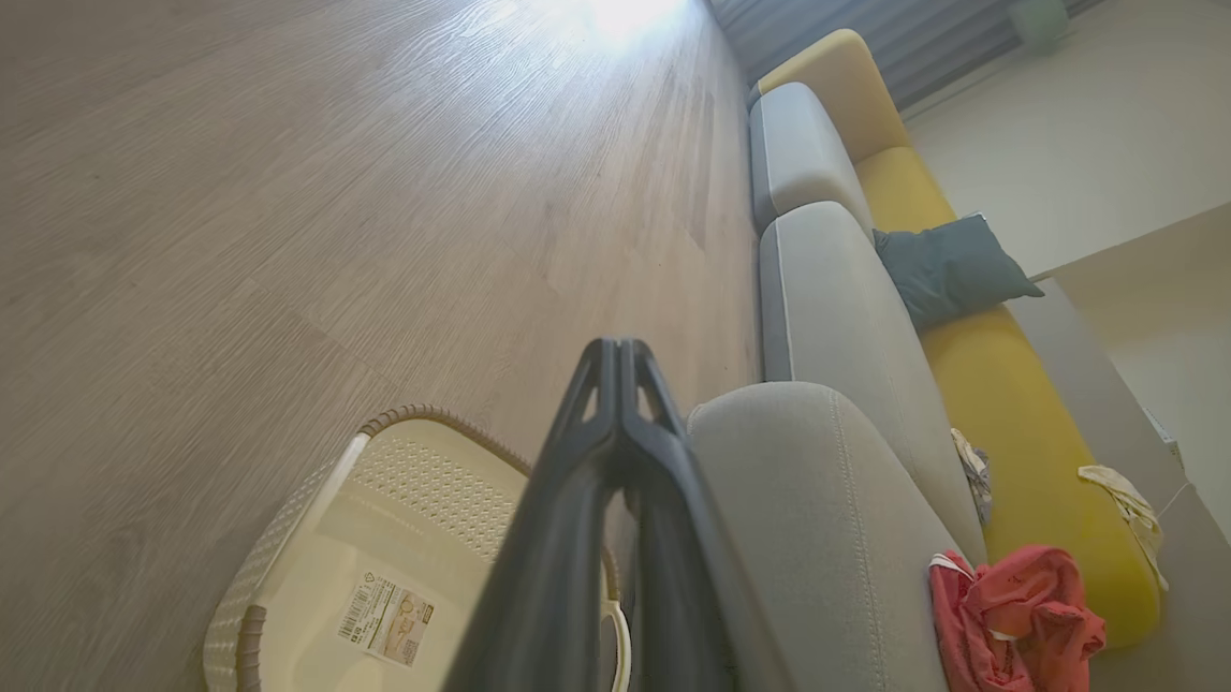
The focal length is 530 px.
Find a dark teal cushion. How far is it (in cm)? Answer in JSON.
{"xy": [947, 267], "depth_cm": 180.5}
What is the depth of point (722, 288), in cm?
144.7
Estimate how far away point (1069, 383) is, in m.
1.68
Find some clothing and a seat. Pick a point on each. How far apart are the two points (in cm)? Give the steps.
Clothing: pixel (1010, 617), depth: about 50.7 cm
Seat: pixel (838, 532), depth: about 56.7 cm
Gap across the image: about 16.6 cm
Depth gap = 56.7 - 50.7 = 6.0 cm
Distance = sqrt(gap across the image^2 + depth gap^2) = sqrt(16.6^2 + 6.0^2) = 17.7 cm
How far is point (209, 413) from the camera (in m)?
0.42
